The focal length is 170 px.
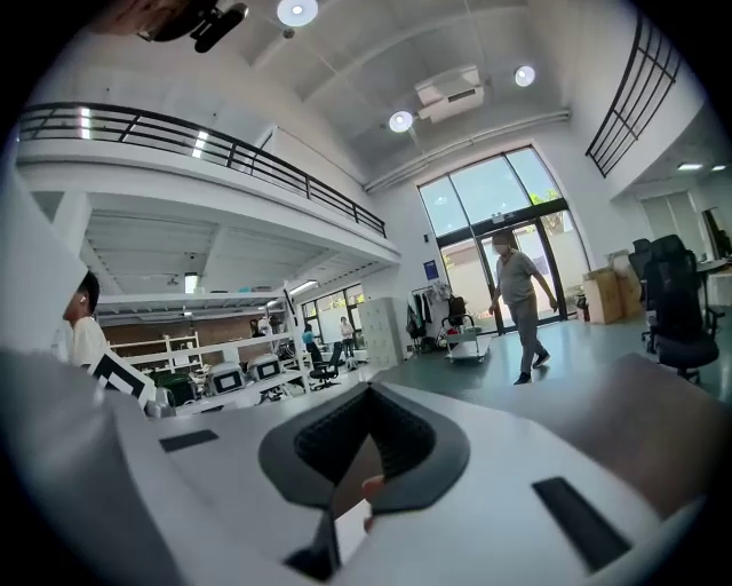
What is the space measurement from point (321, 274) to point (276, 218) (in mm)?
3456

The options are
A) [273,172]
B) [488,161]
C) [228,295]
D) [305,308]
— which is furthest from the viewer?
[305,308]

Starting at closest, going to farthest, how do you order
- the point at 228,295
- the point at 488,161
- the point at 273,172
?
the point at 228,295 < the point at 273,172 < the point at 488,161

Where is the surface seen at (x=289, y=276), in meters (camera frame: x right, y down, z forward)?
(-2.257, -0.507, 4.646)

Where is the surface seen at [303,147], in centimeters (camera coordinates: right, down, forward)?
(-162.4, -364.4, 336.0)

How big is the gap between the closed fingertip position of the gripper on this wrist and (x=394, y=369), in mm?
4265

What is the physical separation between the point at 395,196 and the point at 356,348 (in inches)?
222.36

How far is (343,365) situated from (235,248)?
479.7 cm

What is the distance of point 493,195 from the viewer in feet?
13.113

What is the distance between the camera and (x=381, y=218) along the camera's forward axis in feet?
18.245

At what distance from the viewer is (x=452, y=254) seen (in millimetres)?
4734

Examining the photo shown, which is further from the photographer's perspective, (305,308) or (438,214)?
(305,308)

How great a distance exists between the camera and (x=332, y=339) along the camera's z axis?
703.6 centimetres

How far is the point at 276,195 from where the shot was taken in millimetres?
1981

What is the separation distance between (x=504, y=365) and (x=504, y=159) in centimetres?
579.9

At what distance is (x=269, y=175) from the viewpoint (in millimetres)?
2329

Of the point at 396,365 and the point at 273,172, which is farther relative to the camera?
the point at 396,365

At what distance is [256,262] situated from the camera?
11.319 feet

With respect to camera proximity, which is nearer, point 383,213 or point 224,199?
point 224,199

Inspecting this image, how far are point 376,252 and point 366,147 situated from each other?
12.363 feet

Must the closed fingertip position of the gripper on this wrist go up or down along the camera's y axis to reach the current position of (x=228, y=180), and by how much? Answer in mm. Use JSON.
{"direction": "up", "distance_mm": 1373}

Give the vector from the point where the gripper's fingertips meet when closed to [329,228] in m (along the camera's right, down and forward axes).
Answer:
(-0.682, -1.208, 2.770)

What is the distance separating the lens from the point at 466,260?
453.6 centimetres

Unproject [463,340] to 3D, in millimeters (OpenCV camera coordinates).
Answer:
(1733, 849, 2888)

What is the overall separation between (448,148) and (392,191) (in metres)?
2.247

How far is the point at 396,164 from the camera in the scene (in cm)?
489.2

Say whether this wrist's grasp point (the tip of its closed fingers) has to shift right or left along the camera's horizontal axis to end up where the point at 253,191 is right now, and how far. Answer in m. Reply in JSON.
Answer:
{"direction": "left", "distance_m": 1.452}
